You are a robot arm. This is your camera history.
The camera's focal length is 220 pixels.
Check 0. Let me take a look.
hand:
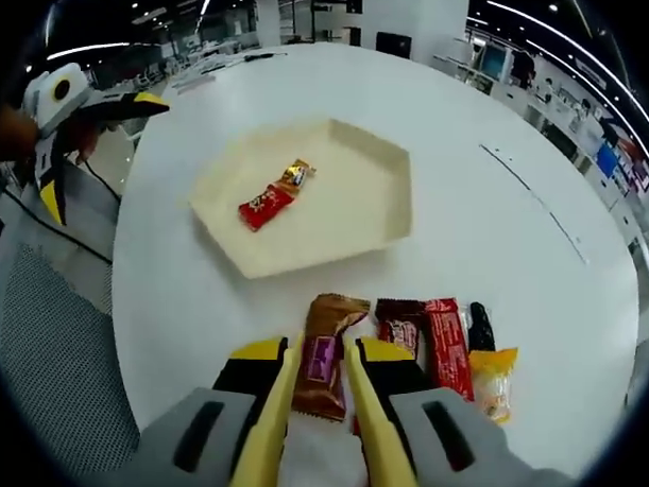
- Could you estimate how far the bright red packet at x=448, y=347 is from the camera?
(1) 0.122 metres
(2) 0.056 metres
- 1
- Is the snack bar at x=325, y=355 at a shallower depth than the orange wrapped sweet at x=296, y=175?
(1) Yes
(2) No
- 1
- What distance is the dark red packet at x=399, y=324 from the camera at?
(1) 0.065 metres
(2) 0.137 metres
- 2
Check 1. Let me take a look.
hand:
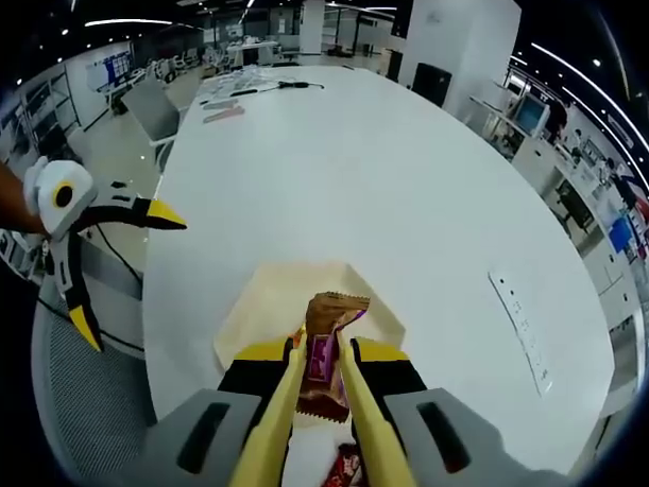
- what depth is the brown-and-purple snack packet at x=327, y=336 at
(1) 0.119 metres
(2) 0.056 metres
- 1
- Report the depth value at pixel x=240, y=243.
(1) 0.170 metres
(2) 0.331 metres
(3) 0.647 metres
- 2
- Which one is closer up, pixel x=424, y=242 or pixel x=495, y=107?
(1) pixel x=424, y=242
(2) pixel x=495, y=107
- 1
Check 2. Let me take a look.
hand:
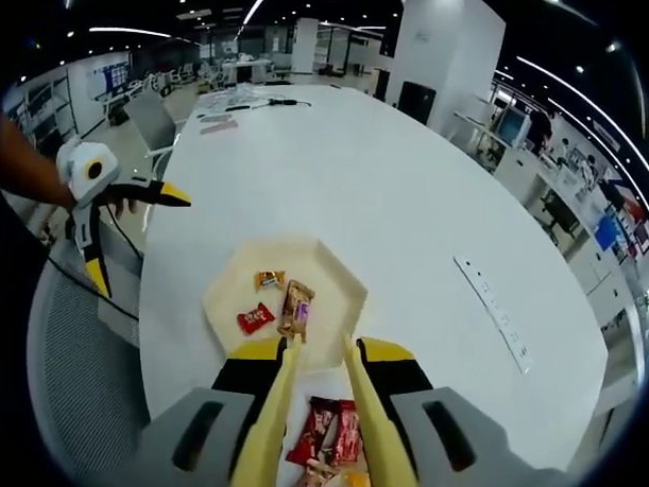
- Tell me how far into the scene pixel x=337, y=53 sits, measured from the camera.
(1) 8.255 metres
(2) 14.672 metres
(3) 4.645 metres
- 3
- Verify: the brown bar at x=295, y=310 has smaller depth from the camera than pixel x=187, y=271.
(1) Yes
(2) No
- 1
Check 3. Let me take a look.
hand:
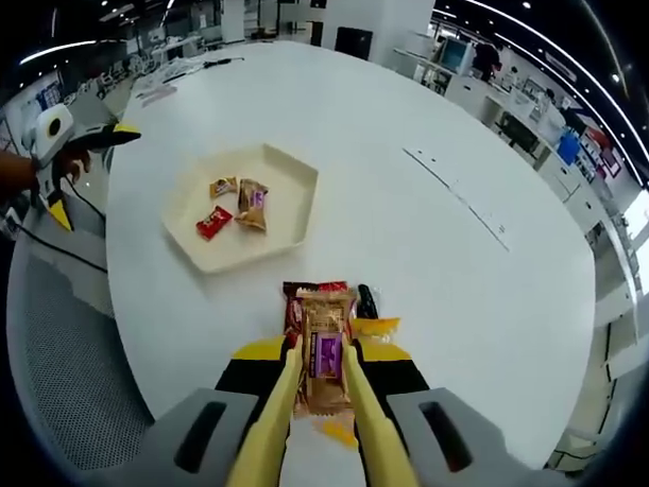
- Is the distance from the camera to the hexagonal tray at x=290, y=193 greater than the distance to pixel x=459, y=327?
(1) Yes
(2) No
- 1
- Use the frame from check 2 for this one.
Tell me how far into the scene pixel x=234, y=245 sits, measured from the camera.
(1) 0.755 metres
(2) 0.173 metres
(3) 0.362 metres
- 3
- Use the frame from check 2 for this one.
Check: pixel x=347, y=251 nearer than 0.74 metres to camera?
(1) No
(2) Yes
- 2
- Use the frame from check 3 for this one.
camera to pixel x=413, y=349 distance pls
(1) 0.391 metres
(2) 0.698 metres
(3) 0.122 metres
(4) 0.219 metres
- 4
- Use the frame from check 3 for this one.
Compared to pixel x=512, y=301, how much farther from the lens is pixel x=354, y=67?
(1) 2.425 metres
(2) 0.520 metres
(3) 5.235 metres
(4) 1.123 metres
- 2
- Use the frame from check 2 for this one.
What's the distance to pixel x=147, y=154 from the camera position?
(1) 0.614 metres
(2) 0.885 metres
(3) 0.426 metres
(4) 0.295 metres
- 2
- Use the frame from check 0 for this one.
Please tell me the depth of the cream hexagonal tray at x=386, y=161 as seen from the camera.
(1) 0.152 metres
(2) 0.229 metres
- 2
